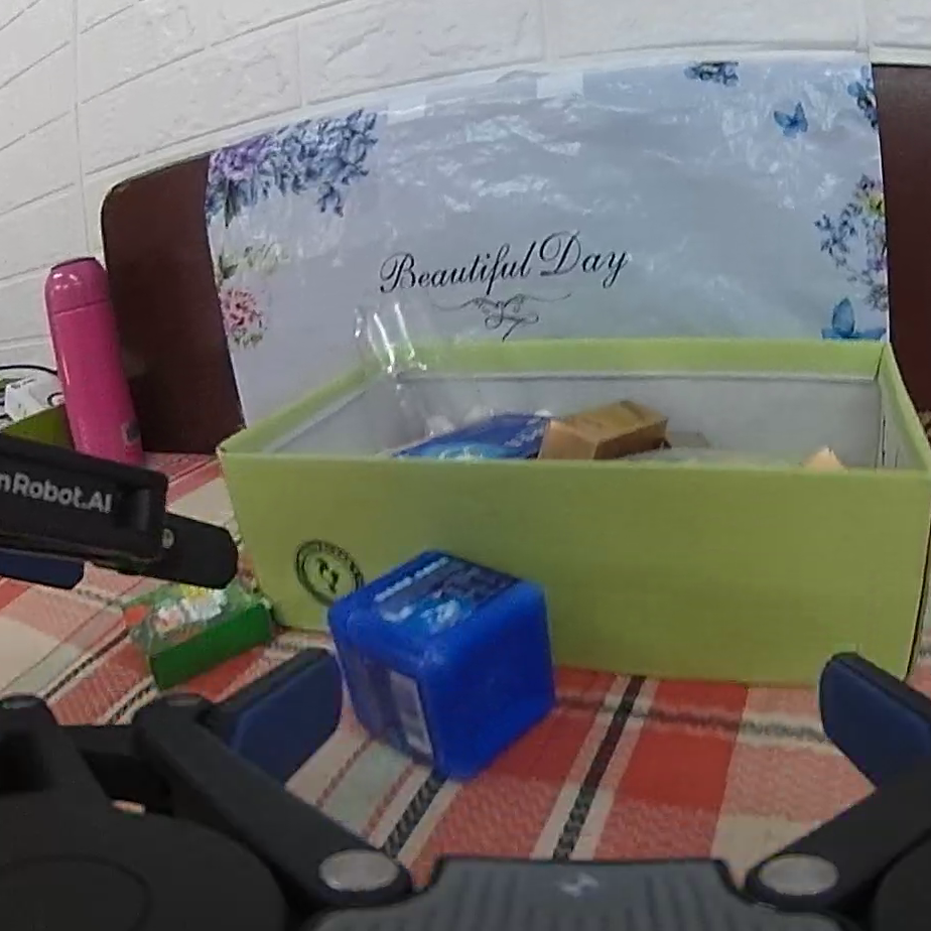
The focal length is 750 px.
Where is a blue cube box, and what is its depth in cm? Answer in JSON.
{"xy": [443, 650], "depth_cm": 21.5}
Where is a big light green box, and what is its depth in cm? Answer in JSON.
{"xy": [701, 573], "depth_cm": 24.9}
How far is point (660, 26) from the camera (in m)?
0.40
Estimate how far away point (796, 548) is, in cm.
23.6
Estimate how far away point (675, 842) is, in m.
0.20
